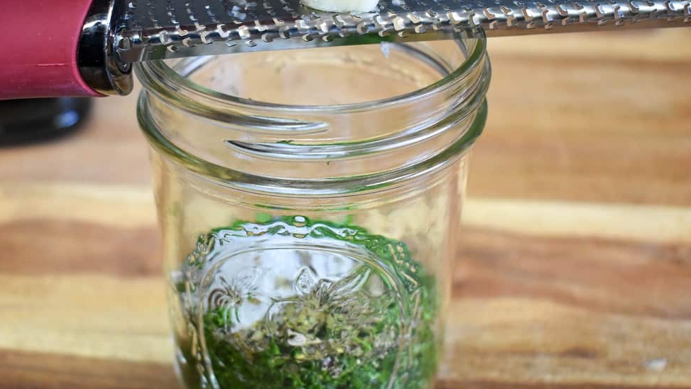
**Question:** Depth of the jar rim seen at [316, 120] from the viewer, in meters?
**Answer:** 0.282 m

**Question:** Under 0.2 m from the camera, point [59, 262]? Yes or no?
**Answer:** no

